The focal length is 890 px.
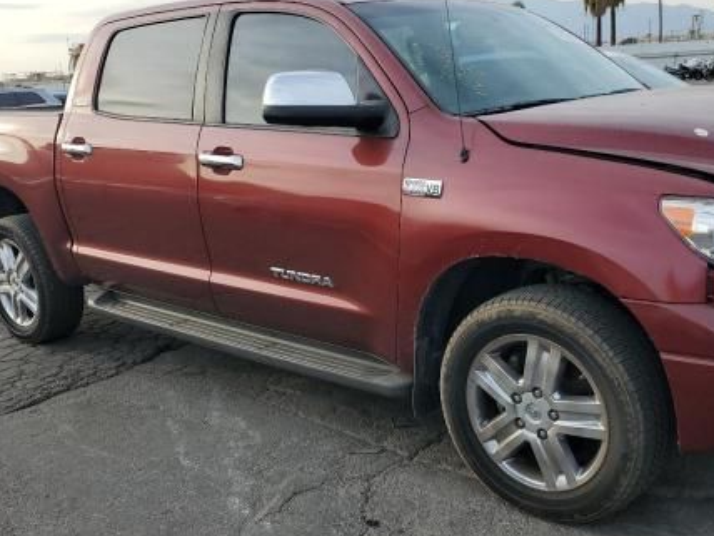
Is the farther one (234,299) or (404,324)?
(234,299)

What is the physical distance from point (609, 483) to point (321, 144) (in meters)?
1.68

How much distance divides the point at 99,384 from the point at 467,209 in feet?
8.54

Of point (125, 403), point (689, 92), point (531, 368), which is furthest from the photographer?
point (125, 403)

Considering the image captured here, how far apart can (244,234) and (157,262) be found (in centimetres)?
74

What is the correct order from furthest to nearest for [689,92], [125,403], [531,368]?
[125,403] → [689,92] → [531,368]

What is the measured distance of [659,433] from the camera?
109 inches

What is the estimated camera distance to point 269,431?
400 centimetres

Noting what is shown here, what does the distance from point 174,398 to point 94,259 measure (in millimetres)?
886

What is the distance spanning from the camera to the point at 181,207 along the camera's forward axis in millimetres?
4121

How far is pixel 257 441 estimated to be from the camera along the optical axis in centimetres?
390

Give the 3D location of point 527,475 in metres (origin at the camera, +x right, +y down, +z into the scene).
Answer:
(0.61, 0.74, 3.09)

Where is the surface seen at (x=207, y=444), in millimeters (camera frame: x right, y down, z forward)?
(-655, 779, 3916)

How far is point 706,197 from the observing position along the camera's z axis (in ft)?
8.45

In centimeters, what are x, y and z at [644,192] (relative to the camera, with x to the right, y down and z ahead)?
(88, -23, 266)

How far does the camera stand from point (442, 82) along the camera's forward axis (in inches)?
134

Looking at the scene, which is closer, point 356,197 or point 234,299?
point 356,197

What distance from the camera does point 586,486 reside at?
290 centimetres

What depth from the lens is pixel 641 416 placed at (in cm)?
272

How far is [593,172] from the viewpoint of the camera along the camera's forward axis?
2.78 meters

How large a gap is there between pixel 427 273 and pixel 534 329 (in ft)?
1.57

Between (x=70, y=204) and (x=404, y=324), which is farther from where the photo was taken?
(x=70, y=204)

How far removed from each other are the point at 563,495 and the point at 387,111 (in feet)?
4.97
